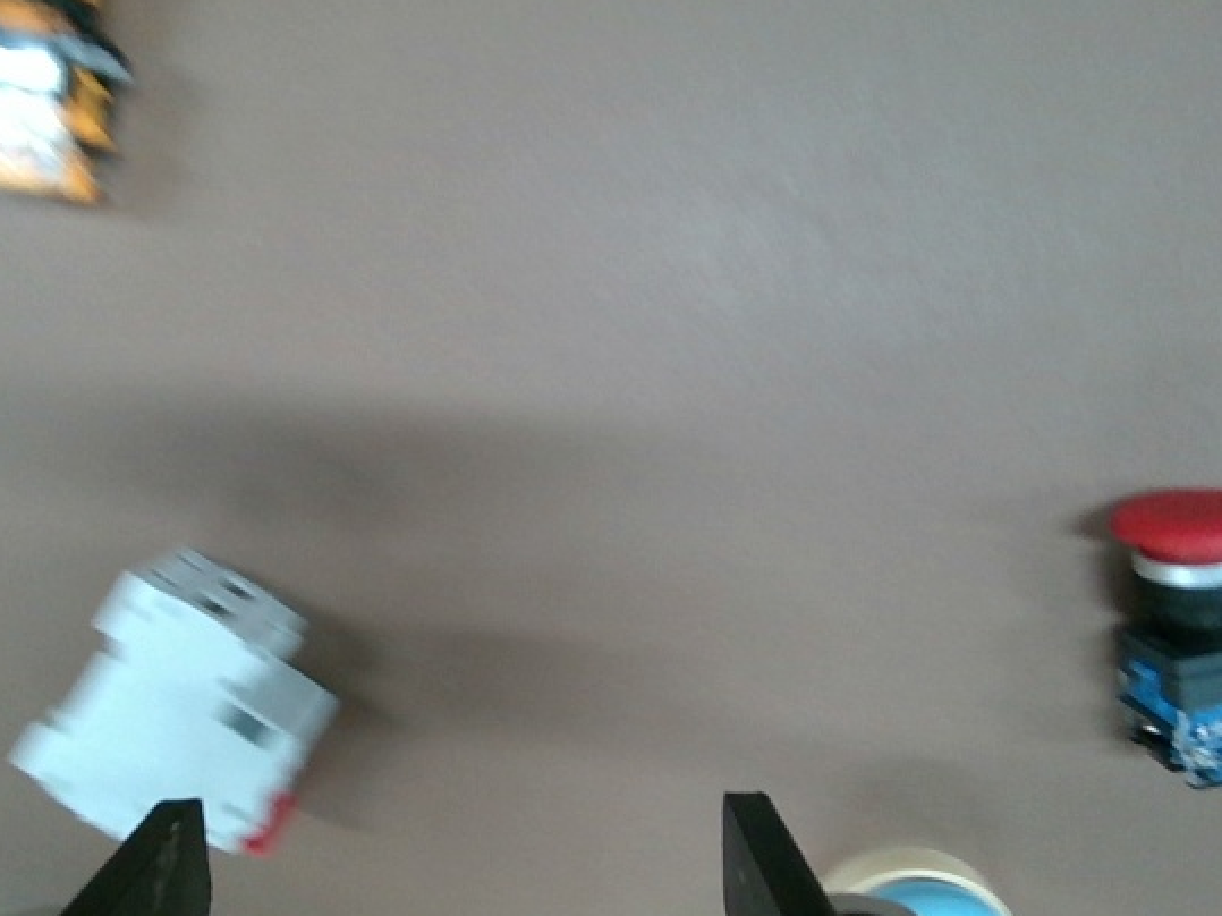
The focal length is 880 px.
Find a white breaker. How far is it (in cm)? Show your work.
Pixel: (177, 706)
Opposite edges: (114, 837), (267, 590)
Size in the image = sqrt((267 - 114)^2 + (837 - 590)^2) = 291 px
Actual size: about 8.4 cm
Depth = focal length * actual size / size in the image = 880 * 8.4 / 291 = 25.4 cm
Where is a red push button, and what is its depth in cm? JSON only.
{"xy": [1180, 620], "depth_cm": 24.0}
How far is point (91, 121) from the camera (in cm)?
24.4
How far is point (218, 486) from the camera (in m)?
0.275
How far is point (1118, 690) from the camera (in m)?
0.268
